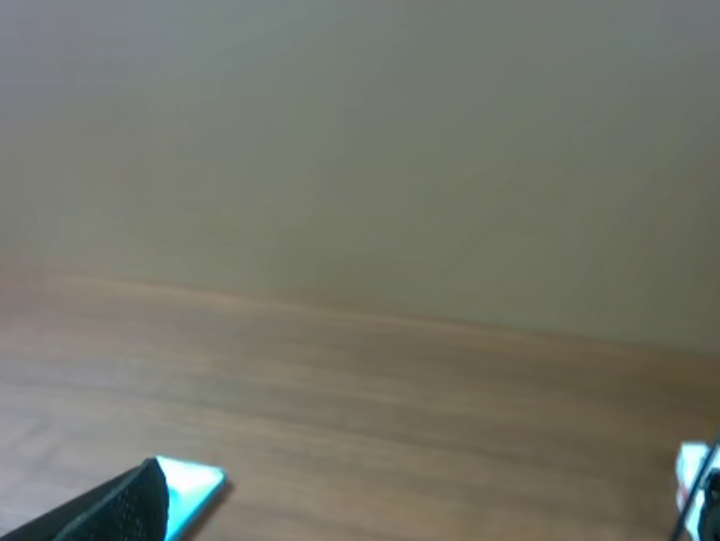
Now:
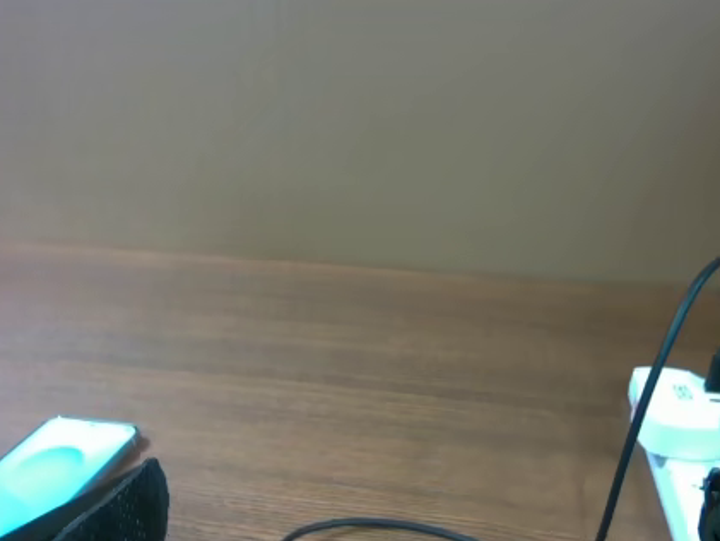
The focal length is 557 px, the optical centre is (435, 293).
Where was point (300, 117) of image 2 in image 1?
[374, 181]
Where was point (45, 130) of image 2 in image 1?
[148, 185]
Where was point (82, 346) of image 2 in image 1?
[175, 388]
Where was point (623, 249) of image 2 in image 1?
[677, 316]
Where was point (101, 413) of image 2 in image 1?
[192, 455]
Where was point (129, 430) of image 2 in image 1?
[217, 474]
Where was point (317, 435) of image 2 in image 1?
[382, 491]
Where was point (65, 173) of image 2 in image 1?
[162, 222]
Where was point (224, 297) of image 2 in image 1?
[298, 344]
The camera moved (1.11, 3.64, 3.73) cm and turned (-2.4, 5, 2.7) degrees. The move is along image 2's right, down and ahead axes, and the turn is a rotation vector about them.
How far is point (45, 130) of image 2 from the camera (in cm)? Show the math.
Same point in image 1: (148, 185)
Lens distortion: small
Corrected for the turn = (148, 185) rotated by (2.4, -5, -2.7) degrees = (75, 170)
Parallax in y = 170 - 130 = 40 px
Pixels from centre = 170 - 293 = -123 px
Depth = (focal length × move down - pixels from centre × move ahead) / parallax = (557 × 3.64 - (-123) × 3.73) / 40 = (2027.48 - (-458.79)) / 40 = 2486.27 / 40 = 62.2 cm
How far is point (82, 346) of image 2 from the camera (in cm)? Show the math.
Same point in image 1: (175, 388)
Lens distortion: small
Corrected for the turn = (175, 388) rotated by (2.4, -5, -2.7) degrees = (120, 382)
Parallax in x = 120 - 82 = 38 px
Pixels from centre = 120 - 435 = -315 px
Depth = (focal length × move right - pixels from centre × move ahead) / parallax = (557 × 1.11 - (-315) × 3.73) / 38 = (618.27 - (-1174.95)) / 38 = 1793.22 / 38 = 47.2 cm
